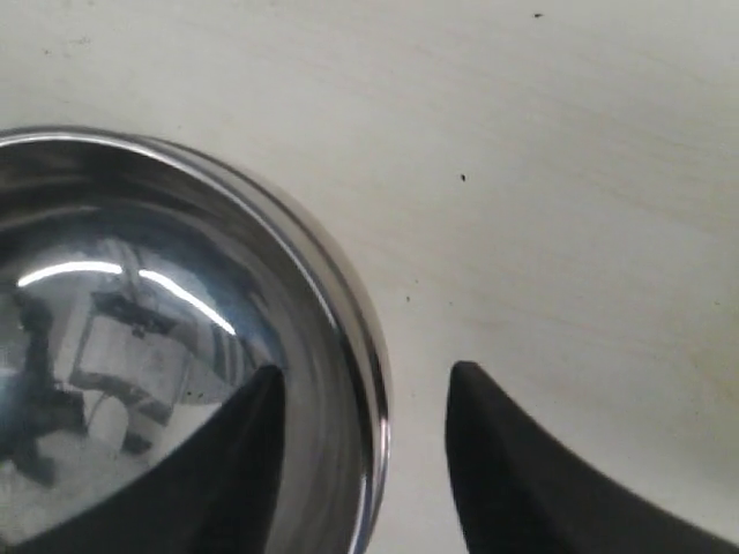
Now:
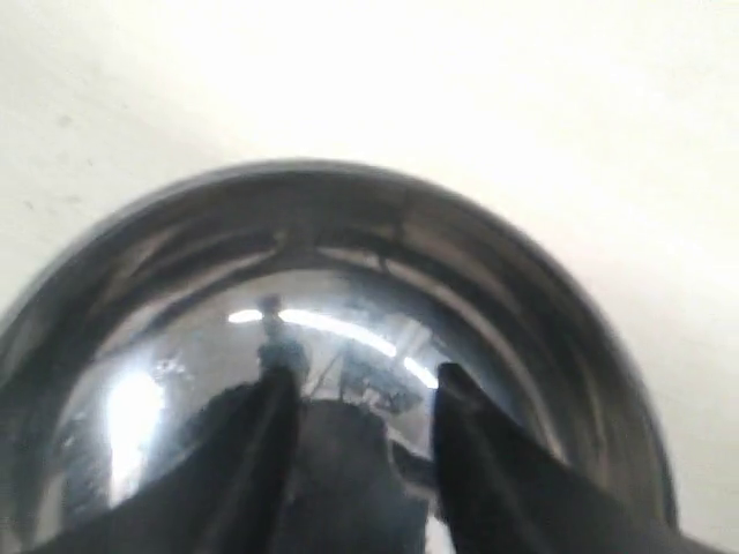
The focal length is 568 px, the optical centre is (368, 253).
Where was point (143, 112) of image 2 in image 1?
out of view
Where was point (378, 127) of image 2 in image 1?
out of view
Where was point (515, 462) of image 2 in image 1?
on the gripper
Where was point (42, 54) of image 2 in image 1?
out of view
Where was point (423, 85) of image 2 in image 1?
out of view
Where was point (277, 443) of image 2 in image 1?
on the gripper
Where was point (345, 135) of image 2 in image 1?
out of view
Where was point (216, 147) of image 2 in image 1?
out of view
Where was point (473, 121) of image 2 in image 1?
out of view
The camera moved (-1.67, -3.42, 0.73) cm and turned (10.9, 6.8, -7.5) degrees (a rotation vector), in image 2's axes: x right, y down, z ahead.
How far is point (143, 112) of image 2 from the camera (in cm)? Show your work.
In image 1: out of view, so can't triangulate
Depth by eye ≈ 20.3 cm
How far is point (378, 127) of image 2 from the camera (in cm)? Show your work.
In image 1: out of view, so can't triangulate
Depth by eye ≈ 20.1 cm
